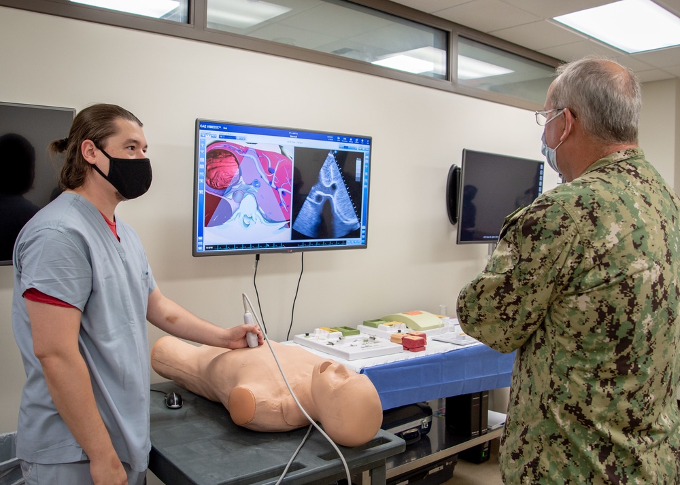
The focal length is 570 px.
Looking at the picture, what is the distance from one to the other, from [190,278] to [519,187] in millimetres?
2133

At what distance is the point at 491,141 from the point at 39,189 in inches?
108

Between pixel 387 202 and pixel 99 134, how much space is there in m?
1.93

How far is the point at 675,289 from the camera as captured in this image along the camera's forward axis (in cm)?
127

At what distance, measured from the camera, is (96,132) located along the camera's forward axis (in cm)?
143

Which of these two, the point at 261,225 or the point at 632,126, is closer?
the point at 632,126

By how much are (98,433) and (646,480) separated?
3.91ft

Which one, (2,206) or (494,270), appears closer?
(494,270)

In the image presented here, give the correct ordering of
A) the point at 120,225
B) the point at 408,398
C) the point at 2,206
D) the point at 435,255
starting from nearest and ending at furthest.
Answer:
the point at 120,225 → the point at 2,206 → the point at 408,398 → the point at 435,255

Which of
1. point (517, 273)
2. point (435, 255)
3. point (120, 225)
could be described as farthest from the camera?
point (435, 255)

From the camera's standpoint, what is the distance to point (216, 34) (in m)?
2.45

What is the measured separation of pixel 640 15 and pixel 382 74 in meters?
1.71

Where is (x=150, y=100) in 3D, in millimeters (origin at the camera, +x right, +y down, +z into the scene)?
(-757, -567, 2287)

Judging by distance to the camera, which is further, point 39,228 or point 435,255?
point 435,255

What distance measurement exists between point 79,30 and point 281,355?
1.41 meters

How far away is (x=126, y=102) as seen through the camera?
2.23m

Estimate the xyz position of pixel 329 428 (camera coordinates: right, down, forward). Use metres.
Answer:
(-0.03, 0.49, 1.50)

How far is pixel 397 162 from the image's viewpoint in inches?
125

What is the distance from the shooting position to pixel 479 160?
3256 millimetres

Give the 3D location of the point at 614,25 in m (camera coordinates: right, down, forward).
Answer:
(1.74, -1.38, 3.63)

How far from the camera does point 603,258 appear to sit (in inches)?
47.7

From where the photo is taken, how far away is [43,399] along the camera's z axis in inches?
50.4

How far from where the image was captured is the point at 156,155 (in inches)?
91.0
